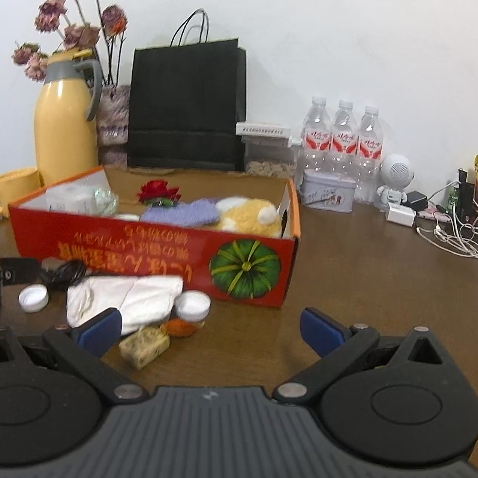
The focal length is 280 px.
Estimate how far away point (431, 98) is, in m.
0.451
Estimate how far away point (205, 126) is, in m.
0.538
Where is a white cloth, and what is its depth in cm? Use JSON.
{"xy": [144, 301], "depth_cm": 20.8}
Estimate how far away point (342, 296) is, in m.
0.258
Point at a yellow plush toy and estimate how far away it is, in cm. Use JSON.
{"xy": [246, 216], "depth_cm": 28.9}
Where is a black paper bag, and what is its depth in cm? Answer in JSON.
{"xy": [188, 93], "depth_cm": 52.1}
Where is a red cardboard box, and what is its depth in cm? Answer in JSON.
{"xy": [249, 268], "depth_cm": 22.8}
